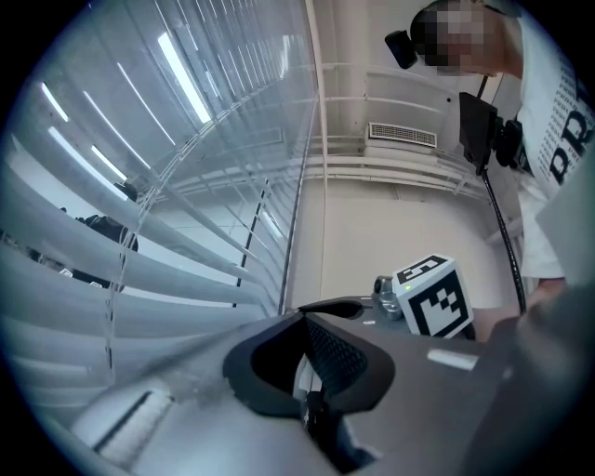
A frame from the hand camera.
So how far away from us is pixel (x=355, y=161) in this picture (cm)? 151.0
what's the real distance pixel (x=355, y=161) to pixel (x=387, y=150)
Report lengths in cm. 46.7
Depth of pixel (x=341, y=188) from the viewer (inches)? 79.6
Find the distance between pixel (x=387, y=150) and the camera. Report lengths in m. 1.426
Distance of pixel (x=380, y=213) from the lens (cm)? 175.9
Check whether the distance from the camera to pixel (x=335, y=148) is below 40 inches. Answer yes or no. no
